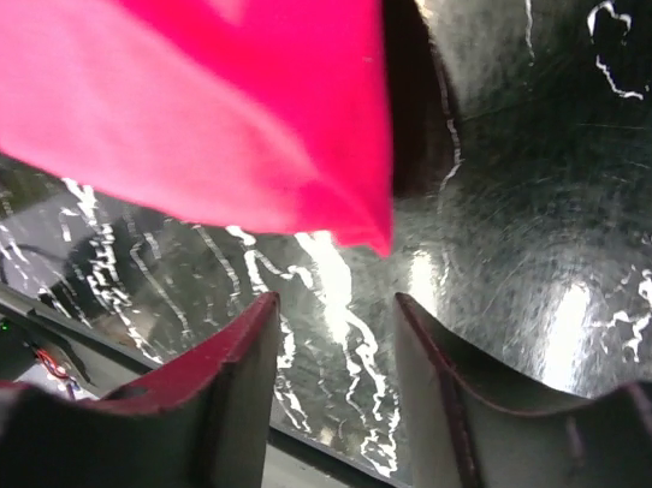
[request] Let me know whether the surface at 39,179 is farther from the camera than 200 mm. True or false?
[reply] True
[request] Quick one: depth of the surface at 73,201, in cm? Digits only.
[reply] 29.3
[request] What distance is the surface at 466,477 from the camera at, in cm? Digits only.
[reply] 6.5
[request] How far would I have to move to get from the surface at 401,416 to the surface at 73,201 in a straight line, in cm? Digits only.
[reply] 23.1
